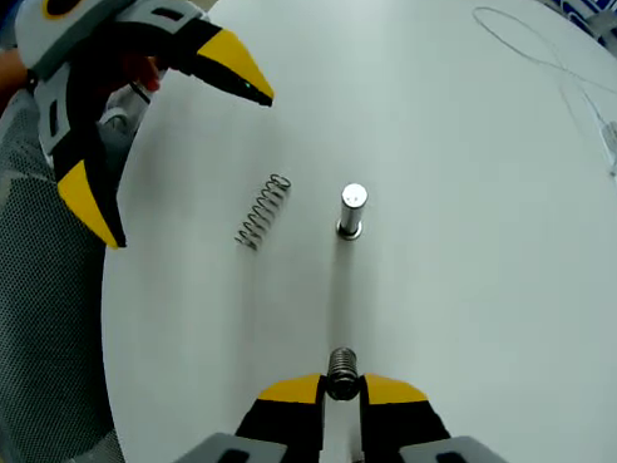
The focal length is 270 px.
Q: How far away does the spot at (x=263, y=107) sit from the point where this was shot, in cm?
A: Around 20.9 cm.
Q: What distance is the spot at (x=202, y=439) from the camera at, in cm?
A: It's about 14.8 cm away.
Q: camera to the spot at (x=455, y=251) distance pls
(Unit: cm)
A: Depth: 16.3 cm.
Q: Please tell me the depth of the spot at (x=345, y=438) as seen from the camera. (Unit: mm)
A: Looks like 140 mm.
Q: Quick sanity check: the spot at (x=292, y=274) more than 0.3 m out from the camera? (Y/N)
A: N
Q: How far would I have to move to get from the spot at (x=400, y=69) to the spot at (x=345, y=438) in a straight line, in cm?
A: roughly 31.2 cm
